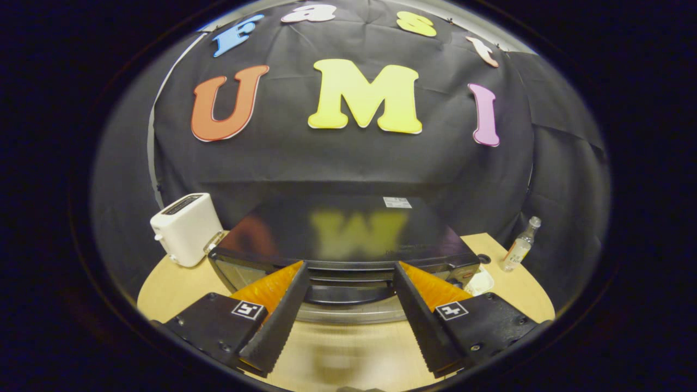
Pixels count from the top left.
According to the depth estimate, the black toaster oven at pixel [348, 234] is 21.2 centimetres from the camera.
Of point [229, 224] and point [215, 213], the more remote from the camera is point [229, 224].
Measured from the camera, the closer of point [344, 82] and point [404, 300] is point [404, 300].
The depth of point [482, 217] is 63.2 centimetres.
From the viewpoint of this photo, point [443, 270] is 15.8 centimetres away.
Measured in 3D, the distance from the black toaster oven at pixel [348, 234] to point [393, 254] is 6.3 centimetres.
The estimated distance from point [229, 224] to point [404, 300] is 66.4 centimetres.
